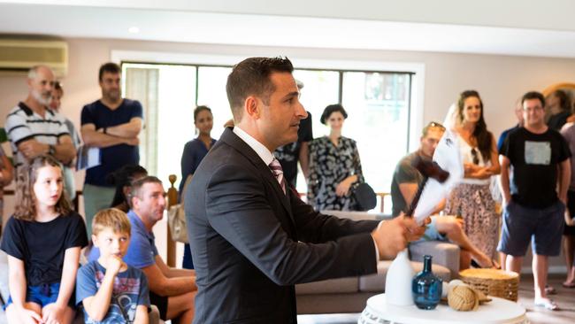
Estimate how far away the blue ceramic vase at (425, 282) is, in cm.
356.8
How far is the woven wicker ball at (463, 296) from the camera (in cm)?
356.4
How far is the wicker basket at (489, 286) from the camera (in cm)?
473.0
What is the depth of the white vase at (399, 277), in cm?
363.5
